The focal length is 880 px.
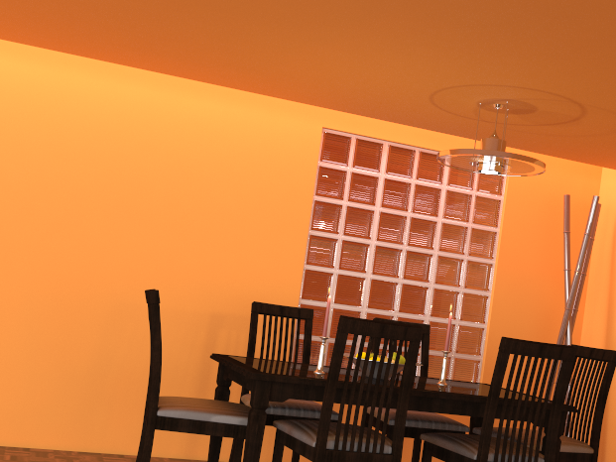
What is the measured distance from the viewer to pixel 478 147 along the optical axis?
473 cm

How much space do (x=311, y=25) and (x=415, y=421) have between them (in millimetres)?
1668

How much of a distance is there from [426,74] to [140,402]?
6.75 ft

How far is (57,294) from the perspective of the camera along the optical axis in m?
4.07

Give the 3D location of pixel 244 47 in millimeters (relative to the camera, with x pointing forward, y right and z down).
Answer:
(3241, -229, -665)

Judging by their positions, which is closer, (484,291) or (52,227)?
(52,227)

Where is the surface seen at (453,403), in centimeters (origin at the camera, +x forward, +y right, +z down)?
(311, 52, 62)

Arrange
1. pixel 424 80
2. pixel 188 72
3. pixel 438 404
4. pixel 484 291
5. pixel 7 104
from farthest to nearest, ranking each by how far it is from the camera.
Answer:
pixel 484 291 > pixel 7 104 > pixel 188 72 > pixel 424 80 > pixel 438 404

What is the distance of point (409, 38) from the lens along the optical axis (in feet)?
9.39

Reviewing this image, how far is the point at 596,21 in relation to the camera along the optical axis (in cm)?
247

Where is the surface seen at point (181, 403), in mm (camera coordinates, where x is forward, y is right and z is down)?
(3081, -446, 606)

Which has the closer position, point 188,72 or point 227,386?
point 227,386

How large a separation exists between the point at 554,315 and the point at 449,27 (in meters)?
2.57

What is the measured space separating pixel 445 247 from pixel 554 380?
99cm

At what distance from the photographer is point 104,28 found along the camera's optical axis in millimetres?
3263

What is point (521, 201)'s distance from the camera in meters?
4.80

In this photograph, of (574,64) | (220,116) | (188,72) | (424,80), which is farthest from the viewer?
(220,116)

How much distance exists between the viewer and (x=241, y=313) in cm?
432

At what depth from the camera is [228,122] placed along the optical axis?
4.34 metres

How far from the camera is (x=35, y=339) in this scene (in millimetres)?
4034

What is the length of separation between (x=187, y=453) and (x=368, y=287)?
123cm

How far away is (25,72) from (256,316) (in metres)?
1.53

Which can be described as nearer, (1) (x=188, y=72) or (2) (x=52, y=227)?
(1) (x=188, y=72)
